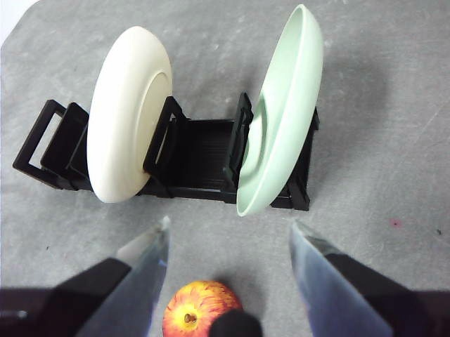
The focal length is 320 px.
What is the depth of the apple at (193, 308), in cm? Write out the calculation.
Actual size ≈ 6.2 cm
Edges: (165, 308), (232, 308)
Apparent size = 232 - 165 = 67 px
Depth = focal length * actual size / apparent size = 320 * 6.2 / 67 = 29.6 cm
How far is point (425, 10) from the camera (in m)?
0.408
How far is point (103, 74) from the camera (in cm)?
26.9
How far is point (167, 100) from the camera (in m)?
0.394
